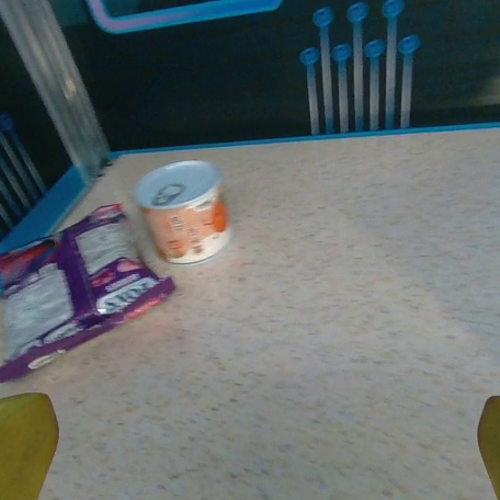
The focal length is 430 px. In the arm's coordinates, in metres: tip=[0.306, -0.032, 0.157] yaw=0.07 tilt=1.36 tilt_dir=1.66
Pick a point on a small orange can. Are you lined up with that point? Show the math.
Small orange can: at (182, 212)
Going straight down, the gripper lands: below the image
Error right in the image ≈ -0.078 m
Error up in the image ≈ 0.237 m
Image right, in the arm's axes = (cos(yaw), sin(yaw)) = (cos(0.07), sin(0.07)) = (0.998, 0.070)
Image up, in the arm's axes = (-sin(yaw), cos(yaw)) = (-0.070, 0.998)
Move = error right * image right + error up * image up = -0.078 * (0.998, 0.070) + 0.237 * (-0.070, 0.998) = (-0.094, 0.231) m
Target = tip + move = (0.306, -0.032) + (-0.094, 0.231) = (0.212, 0.199) m
Distance to move = sqrt((-0.094)^2 + 0.231^2) = 0.249 m
Lined up (within 0.02 m)? 0.249 >= 0.02, so no
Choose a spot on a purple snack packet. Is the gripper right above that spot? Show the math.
Purple snack packet: at (72, 287)
Going straight down, the gripper lands: below the image
Error right in the image ≈ -0.165 m
Error up in the image ≈ 0.191 m
Image right, in the arm's axes = (cos(yaw), sin(yaw)) = (cos(0.07), sin(0.07)) = (0.998, 0.070)
Image up, in the arm's axes = (-sin(yaw), cos(yaw)) = (-0.070, 0.998)
Move = error right * image right + error up * image up = -0.165 * (0.998, 0.070) + 0.191 * (-0.070, 0.998) = (-0.178, 0.179) m
Target = tip + move = (0.306, -0.032) + (-0.178, 0.179) = (0.128, 0.147) m
Distance to move = sqrt((-0.178)^2 + 0.179^2) = 0.252 m
Lined up (within 0.02 m)? 0.252 >= 0.02, so no
